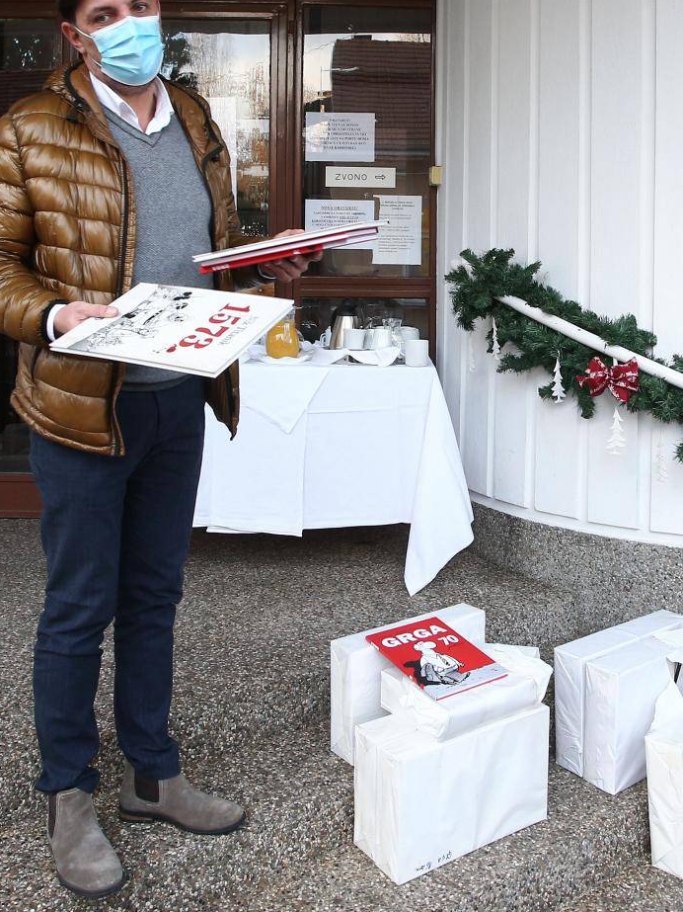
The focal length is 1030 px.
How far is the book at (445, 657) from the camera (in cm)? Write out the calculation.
Edge pixels: (367, 637), (506, 673)
Real size ≈ 33.5 cm
Size in pixels = √((506 - 367)² + (673 - 637)²) = 144 px
Depth = focal length × real size / size in pixels = 1030 × 33.5 / 144 = 239.6 cm
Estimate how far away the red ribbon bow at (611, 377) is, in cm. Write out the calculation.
Edge pixels: (575, 380), (638, 380)
Real size ≈ 19.9 cm
Size in pixels = 638 - 575 = 63 px
Depth = focal length × real size / size in pixels = 1030 × 19.9 / 63 = 325.3 cm
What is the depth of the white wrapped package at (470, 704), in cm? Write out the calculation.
Edge pixels: (384, 709), (552, 668)
Real size ≈ 38.7 cm
Size in pixels = √((552 - 384)² + (709 - 668)²) = 173 px
Depth = focal length × real size / size in pixels = 1030 × 38.7 / 173 = 230.4 cm
